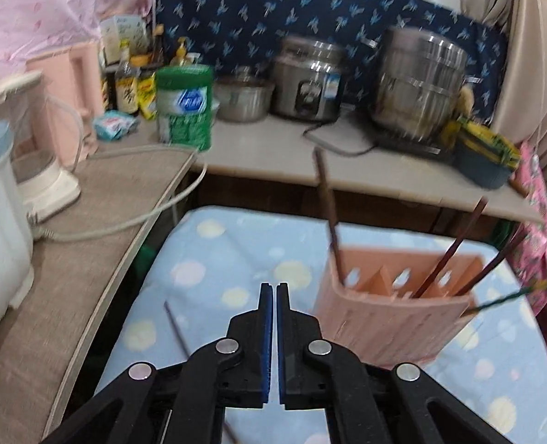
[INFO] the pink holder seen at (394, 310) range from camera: 21.1 cm
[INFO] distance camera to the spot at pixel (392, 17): 77.3 cm
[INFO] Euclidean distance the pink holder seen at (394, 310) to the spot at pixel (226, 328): 20.4 cm
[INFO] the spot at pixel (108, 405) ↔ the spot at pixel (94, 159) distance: 58.4 cm
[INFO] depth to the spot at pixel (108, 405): 5.0 cm
